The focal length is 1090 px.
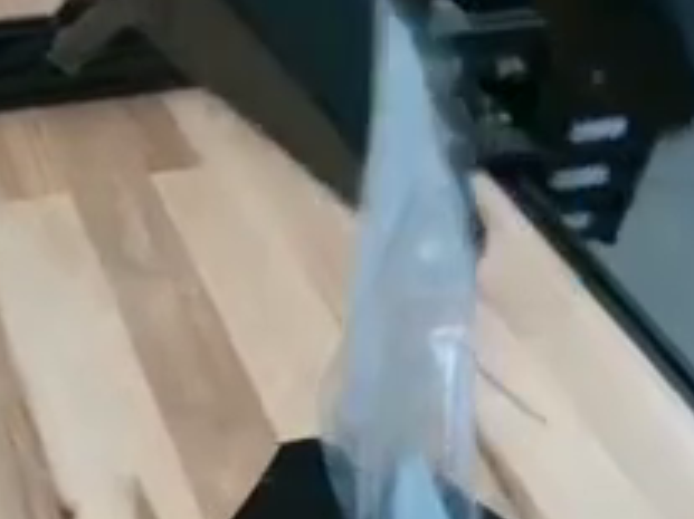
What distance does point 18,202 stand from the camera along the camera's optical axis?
55.7cm

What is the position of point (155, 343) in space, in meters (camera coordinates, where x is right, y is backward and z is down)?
(-0.088, -0.490, 0.039)

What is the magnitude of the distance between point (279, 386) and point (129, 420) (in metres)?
0.07

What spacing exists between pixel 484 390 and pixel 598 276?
0.11 meters

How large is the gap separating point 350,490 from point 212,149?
0.54 metres

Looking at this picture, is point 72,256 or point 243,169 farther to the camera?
point 243,169

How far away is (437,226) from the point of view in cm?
9.2

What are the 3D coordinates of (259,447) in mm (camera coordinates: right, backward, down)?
(-37, -450, 79)

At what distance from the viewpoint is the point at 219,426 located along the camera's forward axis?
0.46m

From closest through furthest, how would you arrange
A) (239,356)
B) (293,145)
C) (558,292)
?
(293,145), (239,356), (558,292)

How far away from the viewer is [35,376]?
461mm

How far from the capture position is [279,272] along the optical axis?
543 mm

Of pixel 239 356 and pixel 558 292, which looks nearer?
pixel 239 356

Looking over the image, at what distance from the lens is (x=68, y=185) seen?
1.884ft

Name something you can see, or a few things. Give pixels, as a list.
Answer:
- clear bag (403,416)

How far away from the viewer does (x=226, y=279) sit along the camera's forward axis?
532 millimetres

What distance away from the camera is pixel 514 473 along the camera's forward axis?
0.46 meters

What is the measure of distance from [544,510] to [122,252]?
0.24 m
